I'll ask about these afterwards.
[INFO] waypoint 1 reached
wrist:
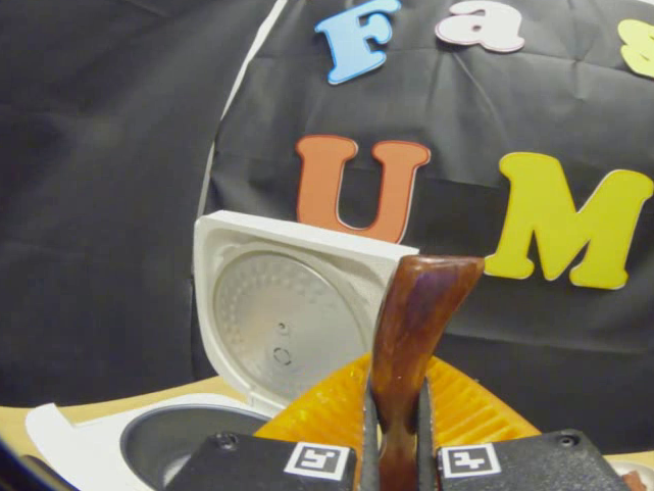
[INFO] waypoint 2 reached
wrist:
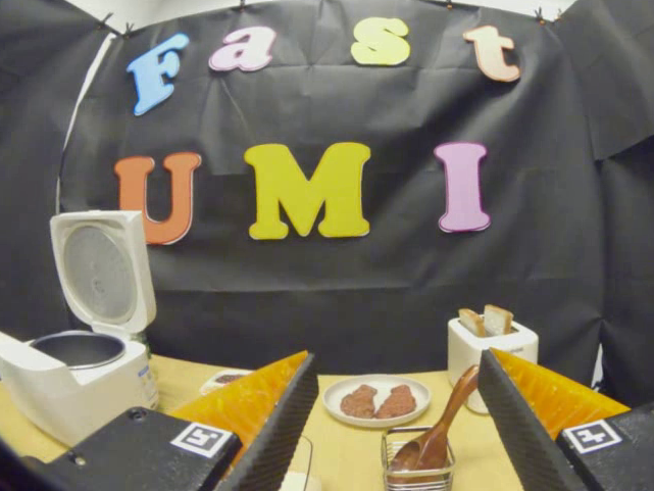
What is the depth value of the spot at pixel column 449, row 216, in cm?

89.1 cm.

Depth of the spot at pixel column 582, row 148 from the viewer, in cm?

80.7 cm.

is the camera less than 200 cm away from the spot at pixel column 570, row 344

Yes.

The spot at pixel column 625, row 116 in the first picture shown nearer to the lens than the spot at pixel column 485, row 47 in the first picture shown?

Yes.

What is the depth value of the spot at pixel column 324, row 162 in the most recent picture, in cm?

93.0 cm.

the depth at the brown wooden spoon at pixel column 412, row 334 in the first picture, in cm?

9.8 cm.

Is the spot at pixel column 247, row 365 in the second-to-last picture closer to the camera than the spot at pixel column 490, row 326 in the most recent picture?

Yes.

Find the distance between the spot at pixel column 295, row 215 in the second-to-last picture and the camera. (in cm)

86.0 cm.

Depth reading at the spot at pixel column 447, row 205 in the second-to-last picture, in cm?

68.4 cm.

